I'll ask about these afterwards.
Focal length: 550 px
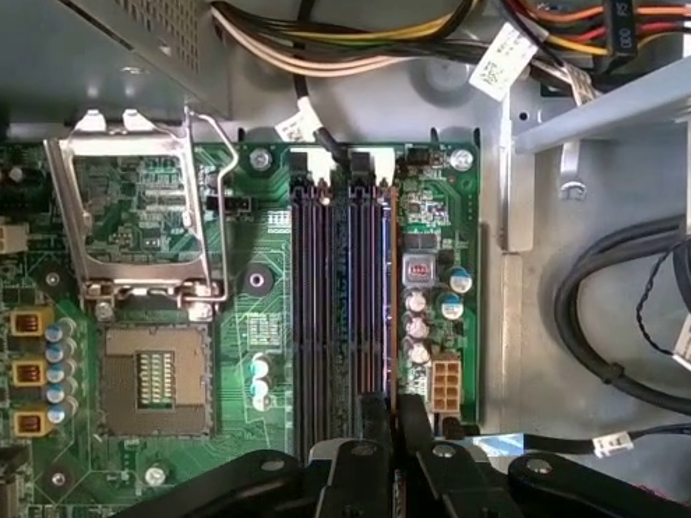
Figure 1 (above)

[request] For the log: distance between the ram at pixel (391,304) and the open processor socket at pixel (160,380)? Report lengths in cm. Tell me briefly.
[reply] About 9.0 cm.
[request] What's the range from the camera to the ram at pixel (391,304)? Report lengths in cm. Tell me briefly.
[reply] I'd say 19.0 cm.
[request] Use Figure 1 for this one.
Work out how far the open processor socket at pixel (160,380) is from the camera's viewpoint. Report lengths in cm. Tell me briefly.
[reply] Somewhere near 20.5 cm.
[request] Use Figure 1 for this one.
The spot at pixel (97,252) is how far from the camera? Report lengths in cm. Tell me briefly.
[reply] Depth: 19.9 cm.
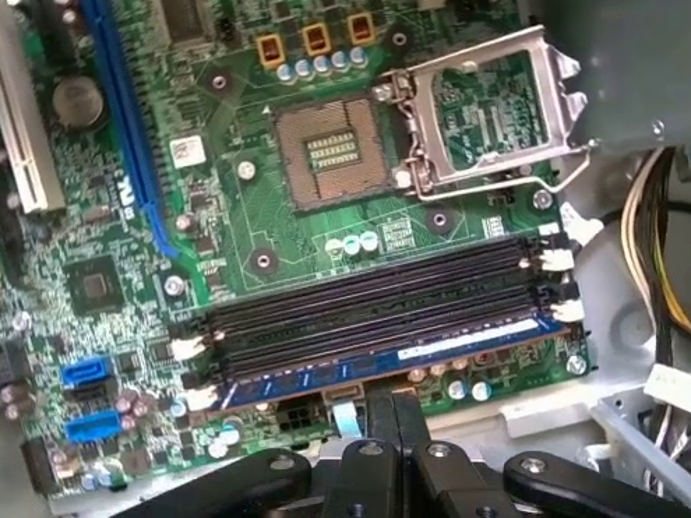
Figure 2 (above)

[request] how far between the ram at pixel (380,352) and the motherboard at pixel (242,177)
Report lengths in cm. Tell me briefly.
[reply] It's about 9.0 cm.
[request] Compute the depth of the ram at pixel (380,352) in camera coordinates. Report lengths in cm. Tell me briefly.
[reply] Roughly 22.3 cm.
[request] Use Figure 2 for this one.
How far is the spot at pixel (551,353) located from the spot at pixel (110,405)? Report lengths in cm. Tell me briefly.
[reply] They're about 19.0 cm apart.
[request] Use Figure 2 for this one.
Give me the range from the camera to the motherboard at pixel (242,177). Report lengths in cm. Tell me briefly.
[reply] 22.6 cm, roughly.
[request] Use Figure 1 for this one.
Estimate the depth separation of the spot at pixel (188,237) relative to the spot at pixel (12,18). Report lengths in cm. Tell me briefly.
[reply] Around 10.6 cm deeper.
